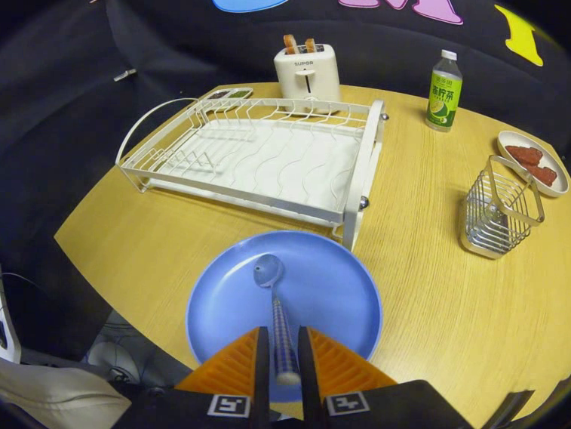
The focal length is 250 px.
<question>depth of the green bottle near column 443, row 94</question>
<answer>About 0.347 m</answer>
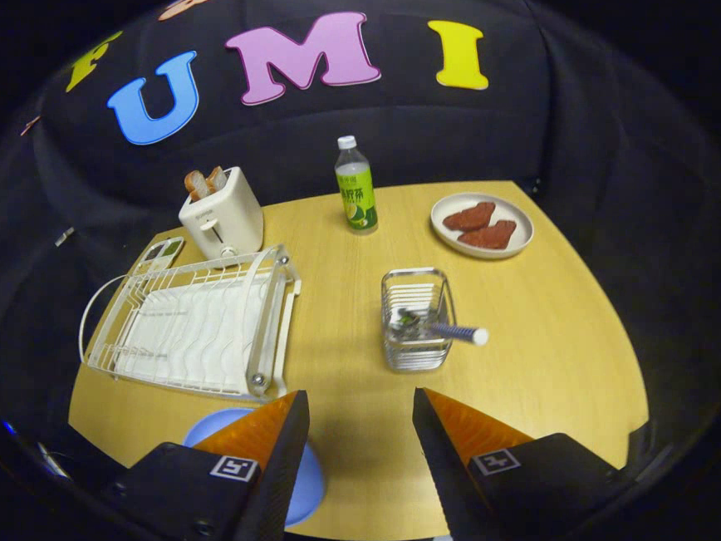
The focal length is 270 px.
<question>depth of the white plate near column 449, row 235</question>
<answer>About 0.489 m</answer>
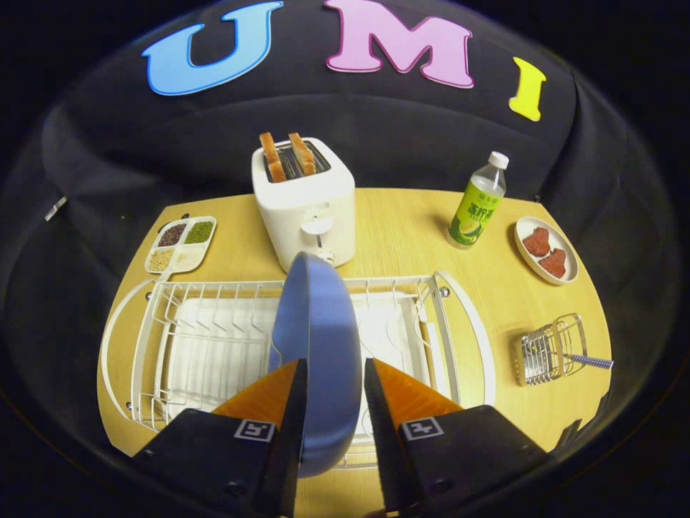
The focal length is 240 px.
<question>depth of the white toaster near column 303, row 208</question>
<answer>About 0.246 m</answer>
